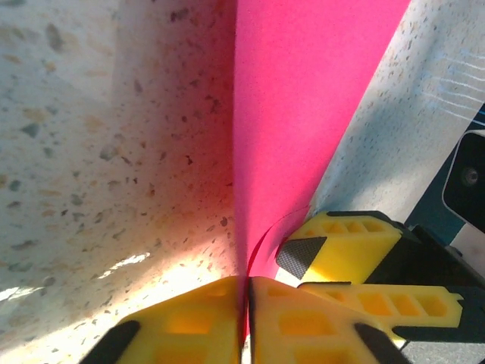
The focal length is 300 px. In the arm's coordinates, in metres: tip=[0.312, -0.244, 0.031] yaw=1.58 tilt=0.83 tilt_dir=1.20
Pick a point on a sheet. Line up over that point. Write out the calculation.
Sheet: at (303, 113)
Where the gripper would land: (204, 250)
Gap right in the image ≈ 0.047 m
Gap up in the image ≈ 0.036 m
Image right, in the arm's axes = (cos(yaw), sin(yaw)) = (cos(1.58), sin(1.58)) = (-0.009, 1.000)
Image up, in the arm's axes = (-sin(yaw), cos(yaw)) = (-1.000, -0.009)
Move = gap right × image right + gap up × image up = 0.047 × (-0.009, 1.000) + 0.036 × (-1.000, -0.009) = (-0.036, 0.047) m
New position = tip + move = (0.312, -0.244) + (-0.036, 0.047) = (0.276, -0.197) m
Length of the move = √((-0.036)² + 0.047²) = 0.059 m
Lined up before the move (within 0.02 m)? 0.059 ≥ 0.02, so no
